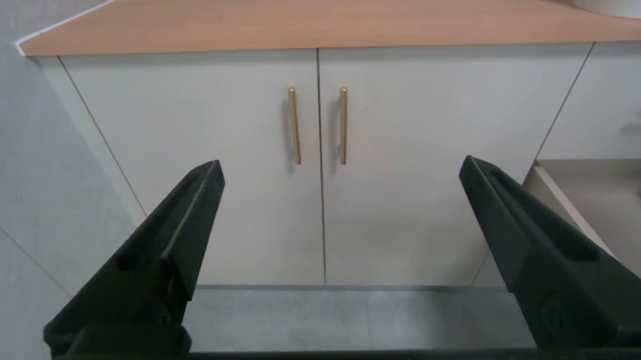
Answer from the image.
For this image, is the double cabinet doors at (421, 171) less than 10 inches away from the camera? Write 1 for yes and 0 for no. 0
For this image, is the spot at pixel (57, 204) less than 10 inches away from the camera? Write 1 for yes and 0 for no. 0
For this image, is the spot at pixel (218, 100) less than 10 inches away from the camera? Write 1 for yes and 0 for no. 0
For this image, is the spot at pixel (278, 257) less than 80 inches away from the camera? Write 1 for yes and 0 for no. 1
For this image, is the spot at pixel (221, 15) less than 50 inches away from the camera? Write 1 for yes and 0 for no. 1
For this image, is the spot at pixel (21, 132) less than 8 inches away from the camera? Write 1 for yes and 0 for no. 0
